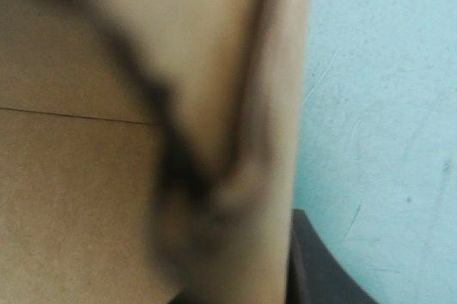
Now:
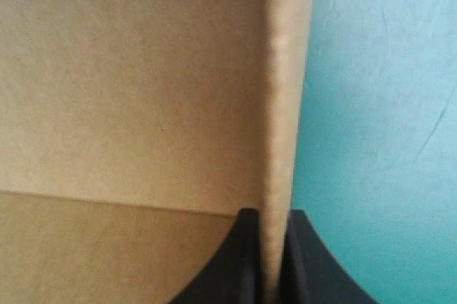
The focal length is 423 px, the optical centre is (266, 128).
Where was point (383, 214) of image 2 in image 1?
hidden
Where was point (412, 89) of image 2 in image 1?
[339, 193]
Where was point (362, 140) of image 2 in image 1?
hidden
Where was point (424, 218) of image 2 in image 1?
hidden
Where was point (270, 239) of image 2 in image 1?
moved
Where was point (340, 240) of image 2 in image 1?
hidden
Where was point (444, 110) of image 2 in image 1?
[360, 207]
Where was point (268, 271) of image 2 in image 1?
moved
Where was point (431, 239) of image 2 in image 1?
hidden
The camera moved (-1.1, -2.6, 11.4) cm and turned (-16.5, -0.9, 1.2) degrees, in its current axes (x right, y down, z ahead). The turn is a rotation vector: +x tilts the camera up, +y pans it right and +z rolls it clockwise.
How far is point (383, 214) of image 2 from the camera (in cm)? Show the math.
In image 1: hidden, so can't triangulate
Depth ≈ 21.9 cm
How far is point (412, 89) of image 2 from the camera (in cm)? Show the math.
In image 1: (339, 193)
Lens distortion: small
Corrected for the turn = (339, 193) rotated by (16.5, 0.9, -1.2) degrees = (346, 69)
Disparity in x = 346 - 412 = -66 px
Pixels from centre = 346 - 266 = 80 px
Depth = (focal length × move right - pixels from centre × move ahead) / disparity = (423 × (-1.1) - 80 × 11.4) / (-66) = (-465.3 - 912) / (-66) = -1377.3 / (-66) = 20.9 cm
